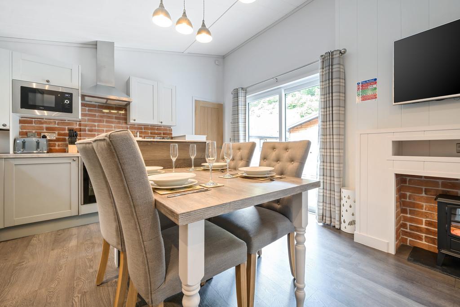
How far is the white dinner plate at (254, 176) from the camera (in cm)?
134.9
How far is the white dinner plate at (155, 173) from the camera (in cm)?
153.5
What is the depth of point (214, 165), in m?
1.83
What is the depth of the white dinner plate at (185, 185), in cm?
107.8
